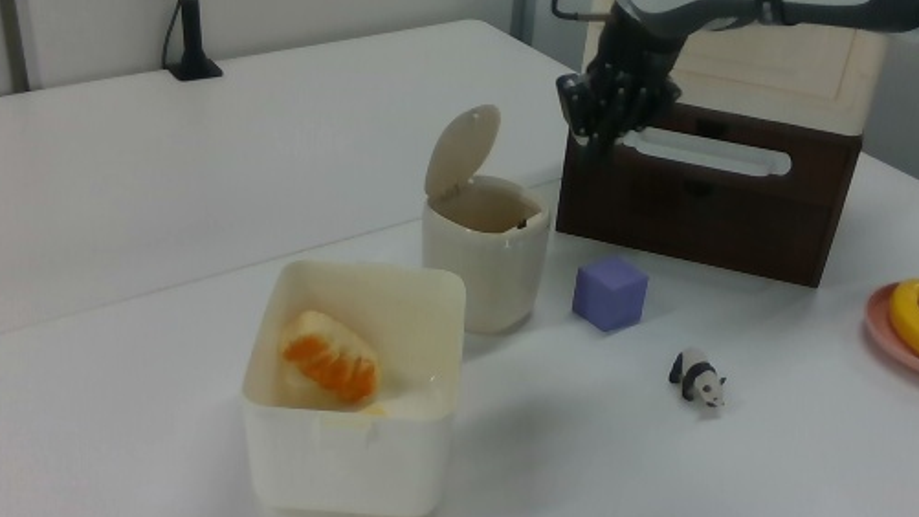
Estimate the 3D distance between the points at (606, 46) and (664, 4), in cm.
19.6
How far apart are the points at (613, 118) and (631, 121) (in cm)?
2.3
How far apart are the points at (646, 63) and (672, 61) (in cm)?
2.7
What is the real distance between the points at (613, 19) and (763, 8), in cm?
25.6
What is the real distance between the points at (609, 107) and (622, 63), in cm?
5.8
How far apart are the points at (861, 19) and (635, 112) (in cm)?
37.3
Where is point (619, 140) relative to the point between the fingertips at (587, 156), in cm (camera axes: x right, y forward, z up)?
2.9, -2.0, 1.4
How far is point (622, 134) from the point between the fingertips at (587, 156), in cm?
4.5
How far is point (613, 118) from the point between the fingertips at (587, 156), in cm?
4.7
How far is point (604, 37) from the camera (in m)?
1.01
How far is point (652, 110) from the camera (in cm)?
108.9
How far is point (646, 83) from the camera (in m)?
1.05
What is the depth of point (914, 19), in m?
0.69
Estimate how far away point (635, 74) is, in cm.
100.7
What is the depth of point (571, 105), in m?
1.04
